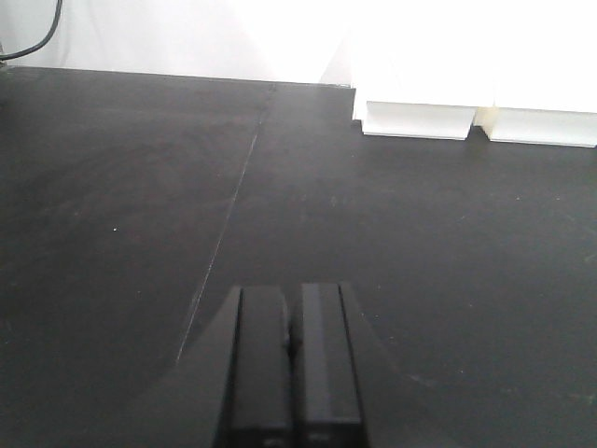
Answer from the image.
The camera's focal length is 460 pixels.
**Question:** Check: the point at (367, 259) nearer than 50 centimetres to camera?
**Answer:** Yep

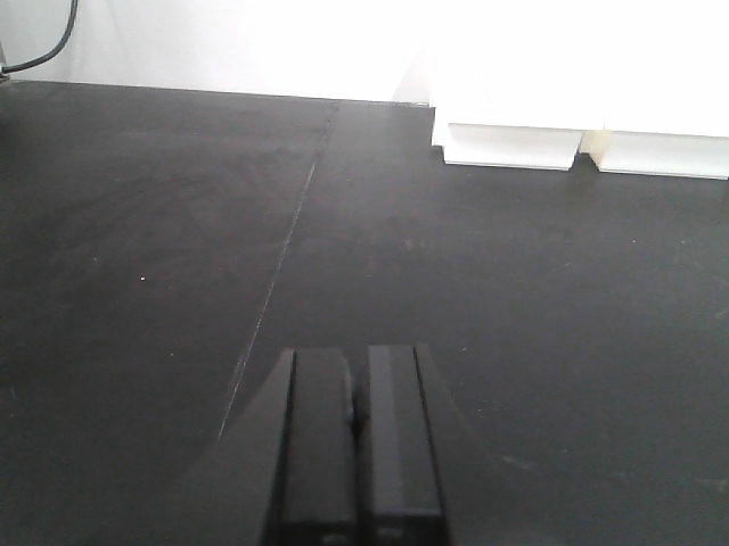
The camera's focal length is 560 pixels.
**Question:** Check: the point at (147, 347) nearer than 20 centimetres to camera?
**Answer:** Nope

